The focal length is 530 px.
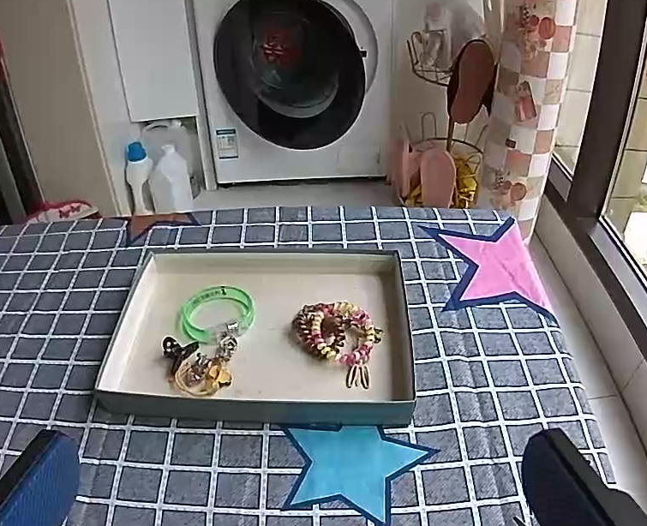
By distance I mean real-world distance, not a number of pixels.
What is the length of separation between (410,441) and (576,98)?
1.238 metres

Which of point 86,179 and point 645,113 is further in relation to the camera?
point 86,179

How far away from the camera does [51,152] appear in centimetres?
131.1

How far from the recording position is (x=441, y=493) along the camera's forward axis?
398 millimetres

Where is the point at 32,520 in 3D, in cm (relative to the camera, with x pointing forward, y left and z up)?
(8.3, 5.7, -5.0)

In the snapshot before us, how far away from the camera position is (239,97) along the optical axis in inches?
61.27

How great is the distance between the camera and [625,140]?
1179 millimetres

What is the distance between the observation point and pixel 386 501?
0.395 m

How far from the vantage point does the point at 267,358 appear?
512 millimetres

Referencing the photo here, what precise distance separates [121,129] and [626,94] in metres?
1.454

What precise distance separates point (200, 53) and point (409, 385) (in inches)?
53.33

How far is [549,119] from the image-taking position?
1.147m

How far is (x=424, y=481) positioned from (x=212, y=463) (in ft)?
0.593

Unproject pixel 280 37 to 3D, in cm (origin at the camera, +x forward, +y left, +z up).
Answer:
(139.2, 11.5, 63.9)

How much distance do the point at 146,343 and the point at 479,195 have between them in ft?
3.492

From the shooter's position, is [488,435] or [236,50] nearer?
[488,435]

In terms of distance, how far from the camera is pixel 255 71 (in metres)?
1.485

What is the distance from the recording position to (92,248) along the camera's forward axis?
0.665 metres

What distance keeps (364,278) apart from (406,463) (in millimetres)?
237

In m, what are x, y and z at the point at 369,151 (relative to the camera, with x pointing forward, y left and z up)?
(1.730, -0.155, 0.373)

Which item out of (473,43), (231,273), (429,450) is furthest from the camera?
(473,43)

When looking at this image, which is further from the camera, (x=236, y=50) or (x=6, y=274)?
(x=236, y=50)

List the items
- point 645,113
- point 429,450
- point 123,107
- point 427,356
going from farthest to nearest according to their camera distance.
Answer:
1. point 123,107
2. point 645,113
3. point 427,356
4. point 429,450
